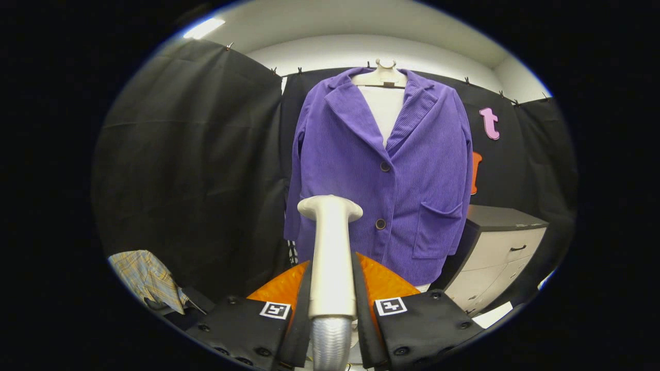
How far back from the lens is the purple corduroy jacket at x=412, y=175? Approx. 318 millimeters
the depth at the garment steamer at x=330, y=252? Approx. 115 millimeters
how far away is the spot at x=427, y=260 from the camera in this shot Approx. 325 millimeters
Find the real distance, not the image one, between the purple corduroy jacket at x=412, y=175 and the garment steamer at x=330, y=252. Approx. 275 millimeters
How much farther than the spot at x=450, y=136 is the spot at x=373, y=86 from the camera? Approx. 61 millimeters
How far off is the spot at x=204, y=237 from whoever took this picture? Approx. 629 millimeters
